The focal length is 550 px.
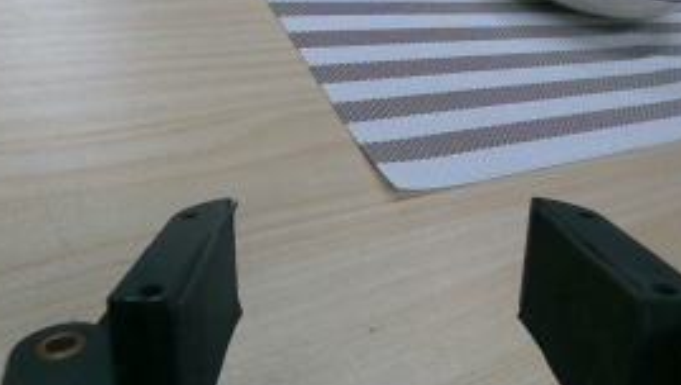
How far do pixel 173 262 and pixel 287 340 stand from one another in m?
0.07

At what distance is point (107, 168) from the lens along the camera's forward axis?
6.27 inches

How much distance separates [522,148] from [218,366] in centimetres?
17.2

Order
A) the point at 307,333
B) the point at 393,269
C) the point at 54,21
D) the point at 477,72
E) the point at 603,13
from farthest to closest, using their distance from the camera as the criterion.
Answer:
the point at 603,13 → the point at 477,72 → the point at 54,21 → the point at 393,269 → the point at 307,333

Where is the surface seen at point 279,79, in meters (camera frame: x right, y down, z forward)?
(-0.023, -0.043, 0.210)

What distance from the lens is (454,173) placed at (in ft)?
0.66

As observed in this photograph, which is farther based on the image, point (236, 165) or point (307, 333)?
point (236, 165)

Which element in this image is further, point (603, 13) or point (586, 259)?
point (603, 13)

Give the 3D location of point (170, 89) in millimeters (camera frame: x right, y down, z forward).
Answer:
(-58, -35, 189)

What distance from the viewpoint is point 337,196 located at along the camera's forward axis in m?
0.18

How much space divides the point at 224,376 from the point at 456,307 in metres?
0.07

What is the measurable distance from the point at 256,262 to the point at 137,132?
0.193 ft

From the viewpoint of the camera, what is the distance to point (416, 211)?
18.4 centimetres

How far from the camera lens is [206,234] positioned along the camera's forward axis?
86 millimetres

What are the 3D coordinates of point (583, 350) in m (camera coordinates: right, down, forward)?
(0.036, 0.024, 0.081)

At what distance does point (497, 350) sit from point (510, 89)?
137 mm

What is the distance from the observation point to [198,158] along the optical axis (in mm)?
172

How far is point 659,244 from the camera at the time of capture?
210mm

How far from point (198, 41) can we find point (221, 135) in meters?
0.05

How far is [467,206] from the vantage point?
19.3 centimetres

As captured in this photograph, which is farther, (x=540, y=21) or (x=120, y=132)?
(x=540, y=21)

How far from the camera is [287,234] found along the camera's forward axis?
6.39 inches

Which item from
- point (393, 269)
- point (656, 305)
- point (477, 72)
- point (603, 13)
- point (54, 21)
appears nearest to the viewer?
point (656, 305)
